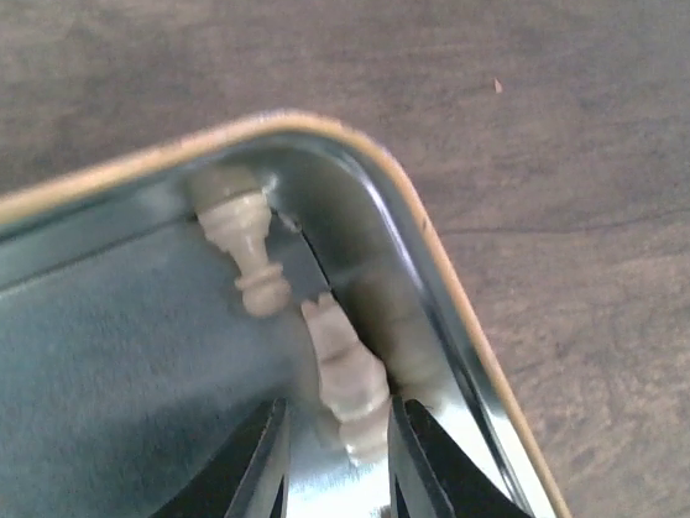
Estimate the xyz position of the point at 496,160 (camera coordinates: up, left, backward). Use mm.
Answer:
(33, -50, -161)

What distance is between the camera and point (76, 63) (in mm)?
116

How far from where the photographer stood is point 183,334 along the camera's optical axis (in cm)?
10.9

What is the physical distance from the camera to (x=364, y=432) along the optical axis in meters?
0.107

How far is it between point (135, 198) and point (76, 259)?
3.7 centimetres

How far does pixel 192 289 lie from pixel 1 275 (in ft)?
0.122

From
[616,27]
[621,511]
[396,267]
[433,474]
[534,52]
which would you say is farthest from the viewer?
[616,27]

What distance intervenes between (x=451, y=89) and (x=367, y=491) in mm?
124

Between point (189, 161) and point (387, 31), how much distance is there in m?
0.110

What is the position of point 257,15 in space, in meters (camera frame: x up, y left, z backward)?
(0.070, 0.025, -0.137)

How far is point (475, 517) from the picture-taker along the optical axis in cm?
5.4

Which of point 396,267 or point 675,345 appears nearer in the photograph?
point 396,267

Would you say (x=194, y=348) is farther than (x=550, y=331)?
No

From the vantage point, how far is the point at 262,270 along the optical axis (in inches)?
4.21

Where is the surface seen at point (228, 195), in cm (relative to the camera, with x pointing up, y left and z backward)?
(1.3, 2.5, -10.1)

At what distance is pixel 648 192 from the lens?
0.188 metres

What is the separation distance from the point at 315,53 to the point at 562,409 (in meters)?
0.134

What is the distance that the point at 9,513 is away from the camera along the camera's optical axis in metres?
0.093

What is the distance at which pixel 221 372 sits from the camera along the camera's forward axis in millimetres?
110

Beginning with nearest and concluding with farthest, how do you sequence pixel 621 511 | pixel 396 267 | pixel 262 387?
pixel 396 267, pixel 262 387, pixel 621 511

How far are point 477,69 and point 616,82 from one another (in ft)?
0.222

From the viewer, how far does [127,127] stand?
118 millimetres
